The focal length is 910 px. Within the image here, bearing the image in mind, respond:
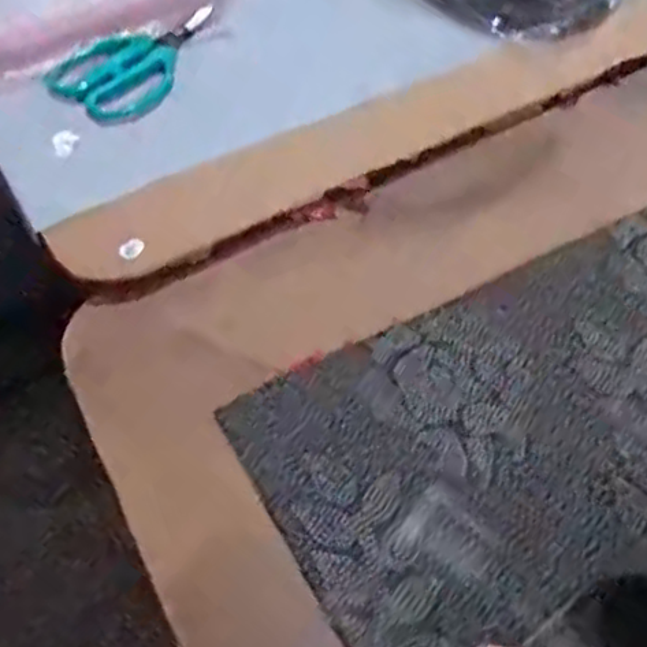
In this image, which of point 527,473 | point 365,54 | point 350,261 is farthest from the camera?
point 365,54

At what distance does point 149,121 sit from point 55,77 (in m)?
0.074

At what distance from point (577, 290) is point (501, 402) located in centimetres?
9.0

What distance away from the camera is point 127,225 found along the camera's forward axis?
54.9cm

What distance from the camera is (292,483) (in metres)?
0.457

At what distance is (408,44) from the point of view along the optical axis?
0.763 m

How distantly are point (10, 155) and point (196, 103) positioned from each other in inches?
5.62

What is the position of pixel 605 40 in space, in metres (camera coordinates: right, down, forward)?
(0.214, -0.215, 0.682)

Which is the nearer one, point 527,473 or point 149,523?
point 527,473

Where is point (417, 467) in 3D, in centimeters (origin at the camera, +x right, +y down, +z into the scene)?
(4.7, 7.1, 46.5)

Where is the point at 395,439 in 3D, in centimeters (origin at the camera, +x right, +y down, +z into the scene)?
(3.7, 5.9, 47.2)

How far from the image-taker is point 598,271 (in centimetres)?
53.5

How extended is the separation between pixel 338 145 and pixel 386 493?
9.99 inches

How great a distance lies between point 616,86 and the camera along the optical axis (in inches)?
24.30

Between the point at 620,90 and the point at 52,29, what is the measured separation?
43.1 cm

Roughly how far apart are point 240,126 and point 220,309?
0.212 metres

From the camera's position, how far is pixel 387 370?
0.496 metres

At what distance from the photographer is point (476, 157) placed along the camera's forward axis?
606 millimetres

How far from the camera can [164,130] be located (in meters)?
0.647

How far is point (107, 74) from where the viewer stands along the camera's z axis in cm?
63.1

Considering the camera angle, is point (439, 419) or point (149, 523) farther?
point (149, 523)

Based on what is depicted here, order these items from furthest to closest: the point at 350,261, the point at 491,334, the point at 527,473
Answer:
the point at 350,261
the point at 491,334
the point at 527,473

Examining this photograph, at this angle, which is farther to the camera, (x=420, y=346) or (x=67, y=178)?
(x=67, y=178)
